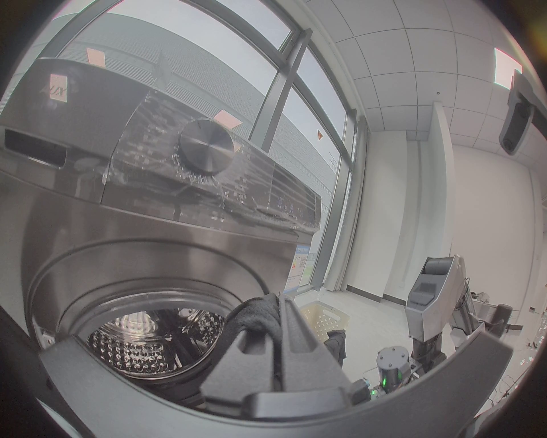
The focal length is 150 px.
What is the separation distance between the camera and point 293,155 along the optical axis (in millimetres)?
1261

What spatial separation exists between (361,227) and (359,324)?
144.8 cm

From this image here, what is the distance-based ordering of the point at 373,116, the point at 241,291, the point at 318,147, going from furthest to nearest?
the point at 373,116 → the point at 318,147 → the point at 241,291

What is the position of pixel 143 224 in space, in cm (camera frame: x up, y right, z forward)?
(-0.5, -12.4, 11.3)

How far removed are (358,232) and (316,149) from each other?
57.10 inches

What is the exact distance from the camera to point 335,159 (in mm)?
1885

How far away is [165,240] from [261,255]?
0.145 m

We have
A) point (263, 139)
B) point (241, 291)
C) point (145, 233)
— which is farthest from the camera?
point (263, 139)

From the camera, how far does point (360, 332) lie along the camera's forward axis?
1008mm

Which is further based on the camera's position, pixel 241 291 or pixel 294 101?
pixel 294 101

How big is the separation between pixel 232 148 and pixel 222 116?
864mm

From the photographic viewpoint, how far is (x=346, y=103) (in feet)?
6.163

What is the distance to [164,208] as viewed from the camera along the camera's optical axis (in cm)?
12.5

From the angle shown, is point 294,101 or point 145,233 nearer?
point 145,233

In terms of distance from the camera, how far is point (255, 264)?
232 mm

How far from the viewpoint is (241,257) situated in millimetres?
210

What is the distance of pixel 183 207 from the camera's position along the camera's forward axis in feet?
0.455

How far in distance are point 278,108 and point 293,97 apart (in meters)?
0.496

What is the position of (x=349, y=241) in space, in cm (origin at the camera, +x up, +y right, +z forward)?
(-32.8, 110.4, 198.3)

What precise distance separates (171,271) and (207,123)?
0.564 ft

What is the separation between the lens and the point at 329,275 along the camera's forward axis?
1982 mm

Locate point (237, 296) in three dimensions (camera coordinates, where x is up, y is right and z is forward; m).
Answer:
(-0.130, -0.061, 0.229)
